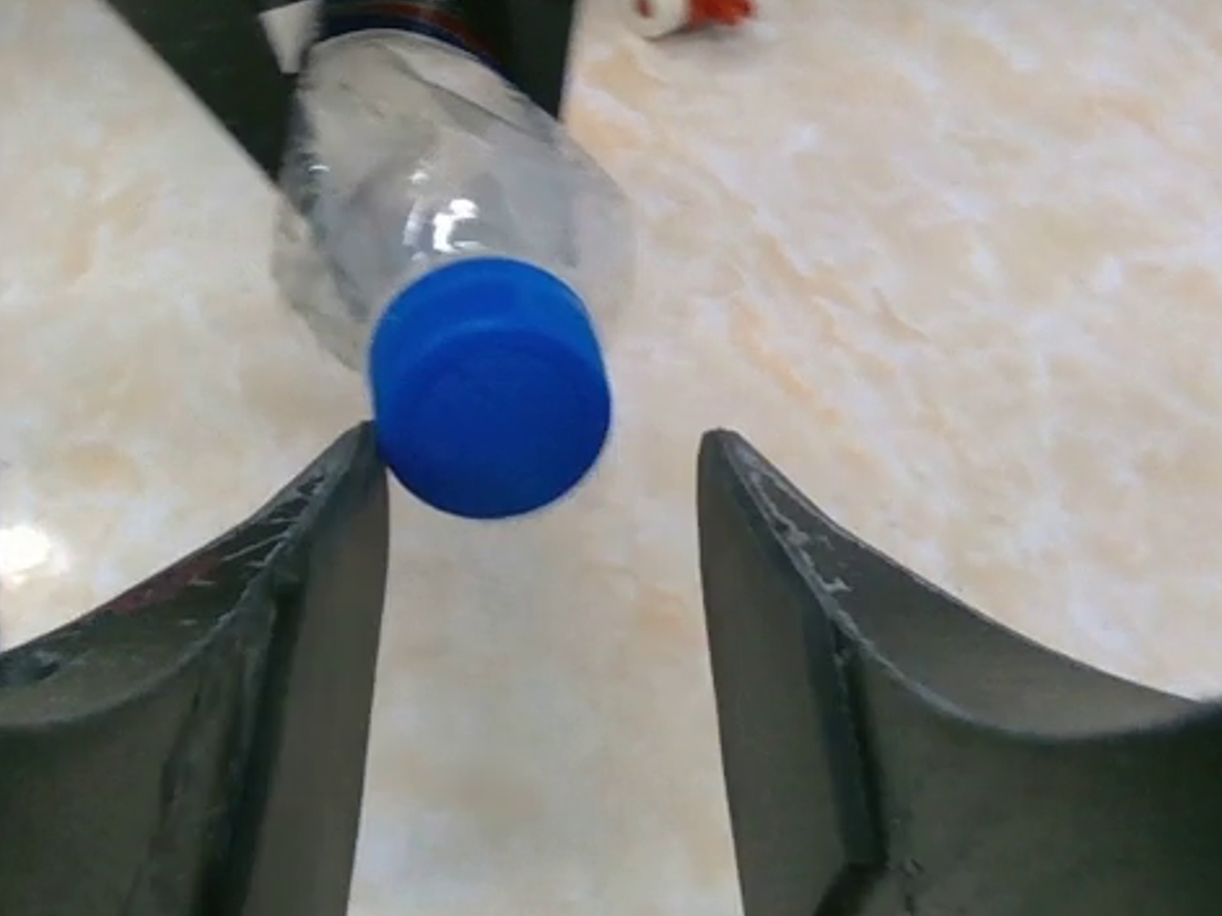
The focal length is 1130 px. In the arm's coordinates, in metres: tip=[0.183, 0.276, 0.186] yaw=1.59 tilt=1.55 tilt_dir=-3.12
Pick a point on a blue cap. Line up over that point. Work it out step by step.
Blue cap: at (483, 361)
Going straight down, the gripper lands at: (549, 460)
Error right in the image ≈ -0.012 m
Error up in the image ≈ -0.001 m
Image right, in the arm's axes = (cos(yaw), sin(yaw)) = (cos(1.59), sin(1.59)) = (-0.019, 1.000)
Image up, in the arm's axes = (-sin(yaw), cos(yaw)) = (-1.000, -0.019)
Move = error right × image right + error up × image up = -0.012 × (-0.019, 1.000) + (-0.001) × (-1.000, -0.019) = (0.001, -0.012) m
Goal = tip + move = (0.183, 0.276) + (0.001, -0.012) = (0.184, 0.264) m
Length of the move = √(0.001² + (-0.012)²) = 0.012 m
Already lined up (within 0.02 m)? 0.012 < 0.02, so yes
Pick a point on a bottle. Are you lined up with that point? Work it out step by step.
Bottle: at (452, 245)
Going straight down, the gripper lands at: (549, 460)
Error right in the image ≈ -0.017 m
Error up in the image ≈ 0.024 m
Image right, in the arm's axes = (cos(yaw), sin(yaw)) = (cos(1.59), sin(1.59)) = (-0.019, 1.000)
Image up, in the arm's axes = (-sin(yaw), cos(yaw)) = (-1.000, -0.019)
Move = error right × image right + error up × image up = -0.017 × (-0.019, 1.000) + 0.024 × (-1.000, -0.019) = (-0.024, -0.017) m
Goal = tip + move = (0.183, 0.276) + (-0.024, -0.017) = (0.159, 0.259) m
Length of the move = √((-0.024)² + (-0.017)²) = 0.029 m
Lined up (within 0.02 m)? 0.029 ≥ 0.02, so no
